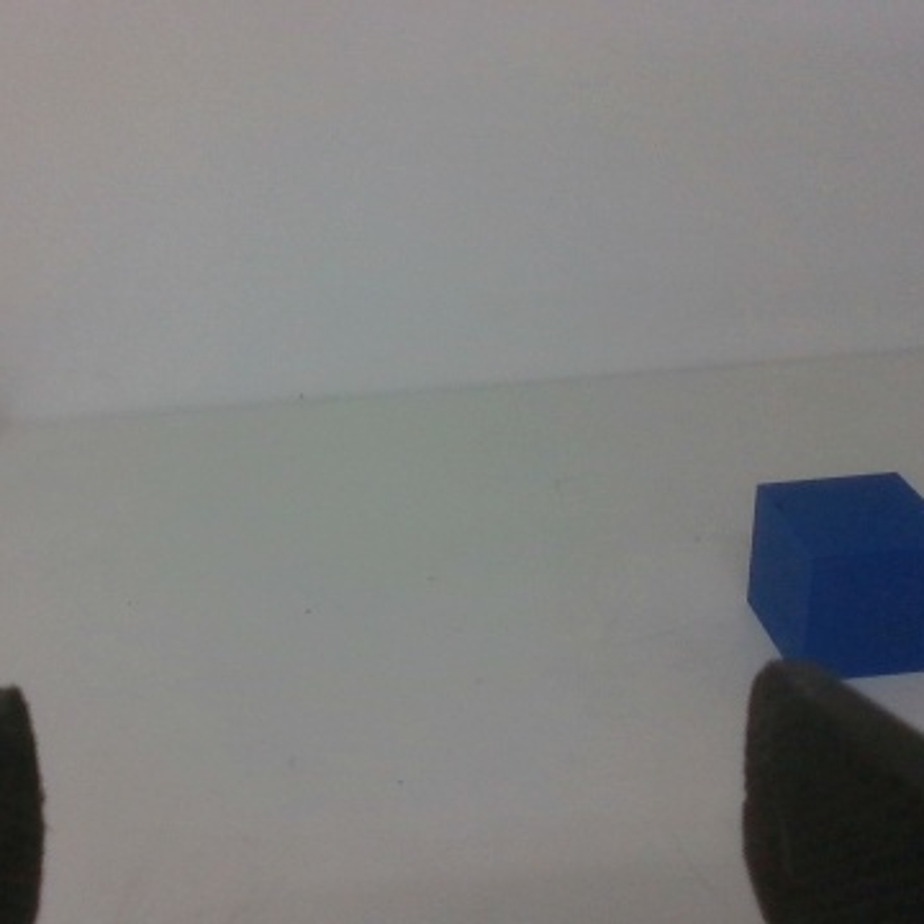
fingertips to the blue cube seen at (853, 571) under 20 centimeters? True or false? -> false
